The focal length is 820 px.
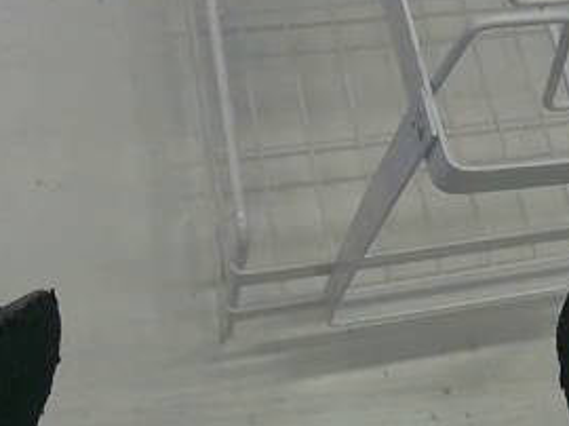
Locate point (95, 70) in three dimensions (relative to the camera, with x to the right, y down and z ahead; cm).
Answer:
(-10.7, -8.1, 48.0)

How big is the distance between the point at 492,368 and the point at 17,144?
0.282 m

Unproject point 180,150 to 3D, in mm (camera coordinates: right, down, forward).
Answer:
(-57, -35, 464)

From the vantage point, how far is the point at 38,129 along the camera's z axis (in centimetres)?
46.2

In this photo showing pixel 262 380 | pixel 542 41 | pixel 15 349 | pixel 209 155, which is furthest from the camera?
pixel 542 41

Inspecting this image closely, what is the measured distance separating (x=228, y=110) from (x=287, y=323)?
15.1 centimetres

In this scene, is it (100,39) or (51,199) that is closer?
(51,199)

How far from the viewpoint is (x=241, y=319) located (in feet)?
1.404

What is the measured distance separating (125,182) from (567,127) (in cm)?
26.5

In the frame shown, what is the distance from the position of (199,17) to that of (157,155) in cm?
9.5

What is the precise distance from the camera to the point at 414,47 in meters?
0.210

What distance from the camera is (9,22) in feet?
1.599

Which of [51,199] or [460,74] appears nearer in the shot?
[51,199]

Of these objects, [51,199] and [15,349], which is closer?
[15,349]

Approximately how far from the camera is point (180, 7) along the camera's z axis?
1.645 feet

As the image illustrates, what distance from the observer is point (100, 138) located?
1.519ft

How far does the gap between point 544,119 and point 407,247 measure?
0.413 feet

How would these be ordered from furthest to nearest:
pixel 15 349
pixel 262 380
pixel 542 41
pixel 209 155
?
1. pixel 542 41
2. pixel 209 155
3. pixel 262 380
4. pixel 15 349

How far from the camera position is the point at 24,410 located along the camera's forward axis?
13.4 centimetres

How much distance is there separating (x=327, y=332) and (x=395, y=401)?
0.050m

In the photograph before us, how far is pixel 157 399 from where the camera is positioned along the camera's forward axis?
0.409m

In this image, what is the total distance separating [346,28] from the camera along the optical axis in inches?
19.93

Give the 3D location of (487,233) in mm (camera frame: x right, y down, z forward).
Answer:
(115, 11, 459)
